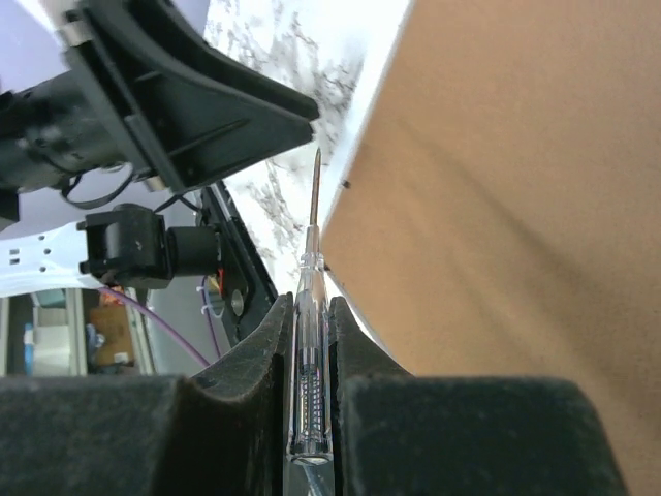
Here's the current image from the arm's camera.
pixel (495, 239) distance to camera: 0.18m
depth of pixel (542, 306): 0.17m
pixel (358, 36) camera distance: 0.28m
3D dist pixel (542, 306) to pixel (621, 107): 0.08m
pixel (621, 107) distance from viewpoint: 0.14m
pixel (584, 268) distance from viewpoint: 0.15m
